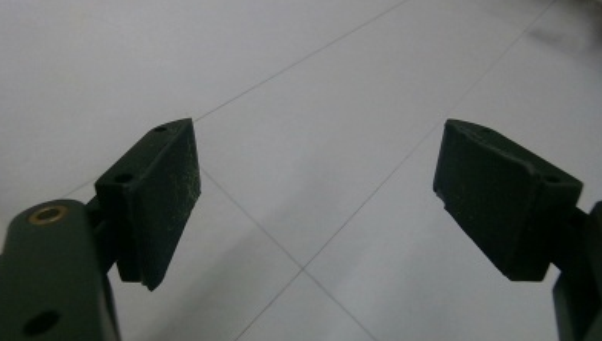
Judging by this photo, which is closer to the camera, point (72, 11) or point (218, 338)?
point (218, 338)

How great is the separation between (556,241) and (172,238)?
0.309 ft

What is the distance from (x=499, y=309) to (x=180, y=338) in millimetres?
134

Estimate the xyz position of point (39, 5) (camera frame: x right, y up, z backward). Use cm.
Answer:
(-16.2, 10.2, -20.1)

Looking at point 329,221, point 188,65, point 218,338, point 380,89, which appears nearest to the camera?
point 218,338

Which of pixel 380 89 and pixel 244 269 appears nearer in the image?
pixel 244 269

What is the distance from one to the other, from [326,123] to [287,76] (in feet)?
0.139

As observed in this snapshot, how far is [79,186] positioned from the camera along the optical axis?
14.1 centimetres

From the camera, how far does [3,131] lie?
14.9 cm

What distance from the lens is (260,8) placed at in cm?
24.4

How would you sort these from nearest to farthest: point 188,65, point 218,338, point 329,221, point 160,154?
point 160,154, point 218,338, point 329,221, point 188,65

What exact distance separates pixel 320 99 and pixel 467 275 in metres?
0.122

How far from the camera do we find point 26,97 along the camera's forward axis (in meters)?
0.162

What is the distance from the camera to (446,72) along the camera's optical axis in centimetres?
24.1

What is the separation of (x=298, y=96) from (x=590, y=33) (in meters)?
0.324

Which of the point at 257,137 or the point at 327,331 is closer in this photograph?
the point at 327,331

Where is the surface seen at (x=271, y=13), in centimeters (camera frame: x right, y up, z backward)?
(-2.2, 11.6, -24.3)

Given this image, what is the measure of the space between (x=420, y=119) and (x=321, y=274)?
0.394ft

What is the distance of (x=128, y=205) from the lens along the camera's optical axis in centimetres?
7.1

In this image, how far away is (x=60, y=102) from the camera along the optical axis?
16.4 cm

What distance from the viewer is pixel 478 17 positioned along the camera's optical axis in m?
0.302

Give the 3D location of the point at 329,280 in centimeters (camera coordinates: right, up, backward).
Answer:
(1.2, -4.6, -14.0)

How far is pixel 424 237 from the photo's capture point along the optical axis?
161mm
